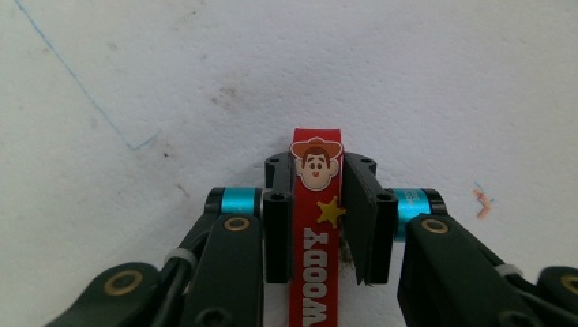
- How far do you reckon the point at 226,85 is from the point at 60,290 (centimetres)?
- Approx. 9.9 cm
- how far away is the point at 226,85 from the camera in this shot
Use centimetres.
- Approx. 12.2 cm
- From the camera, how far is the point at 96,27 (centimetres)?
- Approx. 12.6 cm
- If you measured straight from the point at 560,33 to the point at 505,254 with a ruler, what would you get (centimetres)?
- Approx. 9.9 cm
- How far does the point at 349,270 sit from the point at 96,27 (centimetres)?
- Approx. 14.4 cm
